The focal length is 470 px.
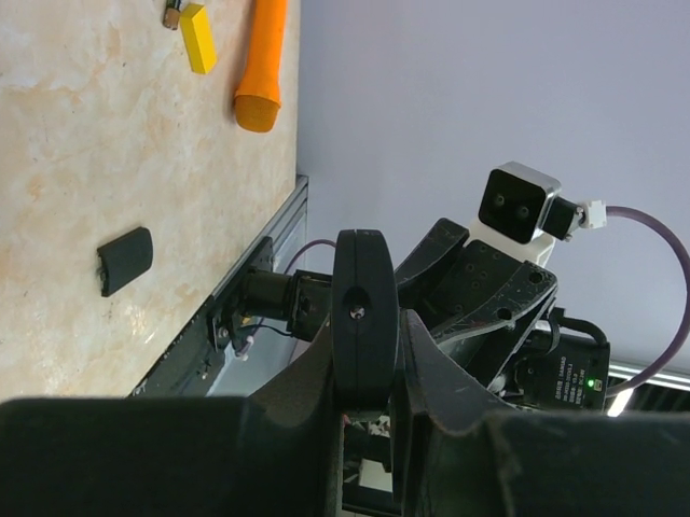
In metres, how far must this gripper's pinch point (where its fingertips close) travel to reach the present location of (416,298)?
0.131

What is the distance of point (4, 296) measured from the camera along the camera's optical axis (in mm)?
271

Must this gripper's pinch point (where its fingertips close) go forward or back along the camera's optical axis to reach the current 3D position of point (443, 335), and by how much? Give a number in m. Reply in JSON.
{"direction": "forward", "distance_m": 0.075}

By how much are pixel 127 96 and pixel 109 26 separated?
0.155 feet

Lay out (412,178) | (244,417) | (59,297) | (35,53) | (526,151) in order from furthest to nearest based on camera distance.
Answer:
(412,178)
(526,151)
(59,297)
(35,53)
(244,417)

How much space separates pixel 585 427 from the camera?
0.117 feet

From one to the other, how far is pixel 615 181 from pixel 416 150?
33.8cm

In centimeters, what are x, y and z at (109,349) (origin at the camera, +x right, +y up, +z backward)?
(-18.4, -7.1, -37.6)

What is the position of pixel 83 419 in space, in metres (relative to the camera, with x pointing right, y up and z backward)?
(-0.019, -0.011, -0.034)

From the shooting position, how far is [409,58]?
728 mm

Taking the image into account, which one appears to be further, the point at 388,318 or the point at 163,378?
the point at 163,378

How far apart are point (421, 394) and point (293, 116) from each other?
2.311 ft

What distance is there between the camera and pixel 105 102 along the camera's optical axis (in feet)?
1.052

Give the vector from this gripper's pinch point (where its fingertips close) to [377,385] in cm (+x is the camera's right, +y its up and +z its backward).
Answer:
(-0.3, -0.6, 5.7)

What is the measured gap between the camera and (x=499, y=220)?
297 mm

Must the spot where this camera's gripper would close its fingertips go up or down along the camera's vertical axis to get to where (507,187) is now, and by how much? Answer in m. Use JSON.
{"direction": "up", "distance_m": 0.064}

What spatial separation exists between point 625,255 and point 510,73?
395 millimetres

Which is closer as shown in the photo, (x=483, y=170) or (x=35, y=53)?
(x=35, y=53)

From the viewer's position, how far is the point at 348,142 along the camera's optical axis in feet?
2.688

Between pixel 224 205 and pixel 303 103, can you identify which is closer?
pixel 224 205

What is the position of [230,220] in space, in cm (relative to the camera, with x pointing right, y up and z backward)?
(-13.6, 4.6, -56.7)

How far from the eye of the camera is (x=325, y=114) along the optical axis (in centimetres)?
80.3

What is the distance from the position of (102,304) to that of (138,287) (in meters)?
0.045

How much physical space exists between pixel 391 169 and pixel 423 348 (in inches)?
28.97

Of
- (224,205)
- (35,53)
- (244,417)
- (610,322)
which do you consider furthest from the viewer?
(610,322)

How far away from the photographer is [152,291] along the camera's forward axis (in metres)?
0.423

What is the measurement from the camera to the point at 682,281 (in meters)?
0.812
